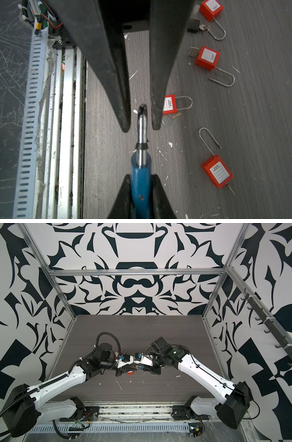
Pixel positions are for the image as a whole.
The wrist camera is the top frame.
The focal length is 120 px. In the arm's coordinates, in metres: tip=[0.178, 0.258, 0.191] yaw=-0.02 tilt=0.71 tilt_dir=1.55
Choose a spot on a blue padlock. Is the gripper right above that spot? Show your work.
Blue padlock: at (140, 181)
Spot straight below the gripper: (140, 155)
Gap right in the picture ≈ 0.001 m
Gap up in the picture ≈ 0.005 m (measured parallel to the ground, though from here the point appears below the landing spot)
Picture right, in the arm's axes = (cos(yaw), sin(yaw)) = (cos(-0.02), sin(-0.02)) = (1.000, -0.020)
Picture up, in the arm's axes = (-sin(yaw), cos(yaw)) = (0.020, 1.000)
Move = gap right × picture right + gap up × picture up = 0.001 × (1.000, -0.020) + 0.005 × (0.020, 1.000) = (0.001, 0.005) m
Goal = tip + move = (0.178, 0.258) + (0.001, 0.005) = (0.179, 0.263) m
Length of the move = √(0.001² + 0.005²) = 0.005 m
Lined up (within 0.02 m)? 0.005 < 0.02, so yes
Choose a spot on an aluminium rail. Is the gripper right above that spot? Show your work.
Aluminium rail: at (64, 132)
Spot straight below the gripper: (140, 155)
Gap right in the picture ≈ -0.171 m
Gap up in the picture ≈ 0.048 m
Picture right, in the arm's axes = (cos(yaw), sin(yaw)) = (cos(-0.02), sin(-0.02)) = (1.000, -0.020)
Picture up, in the arm's axes = (-sin(yaw), cos(yaw)) = (0.020, 1.000)
Move = gap right × picture right + gap up × picture up = -0.171 × (1.000, -0.020) + 0.048 × (0.020, 1.000) = (-0.170, 0.051) m
Goal = tip + move = (0.178, 0.258) + (-0.170, 0.051) = (0.008, 0.309) m
Length of the move = √((-0.170)² + 0.051²) = 0.177 m
Lined up (within 0.02 m)? 0.177 ≥ 0.02, so no
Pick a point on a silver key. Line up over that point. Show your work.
Silver key: at (166, 120)
Spot straight below the gripper: (140, 155)
Gap right in the picture ≈ 0.062 m
Gap up in the picture ≈ 0.070 m
Picture right, in the arm's axes = (cos(yaw), sin(yaw)) = (cos(-0.02), sin(-0.02)) = (1.000, -0.020)
Picture up, in the arm's axes = (-sin(yaw), cos(yaw)) = (0.020, 1.000)
Move = gap right × picture right + gap up × picture up = 0.062 × (1.000, -0.020) + 0.070 × (0.020, 1.000) = (0.063, 0.069) m
Goal = tip + move = (0.178, 0.258) + (0.063, 0.069) = (0.241, 0.327) m
Length of the move = √(0.063² + 0.069²) = 0.093 m
Lined up to begin with (within 0.02 m)? 0.093 ≥ 0.02, so no
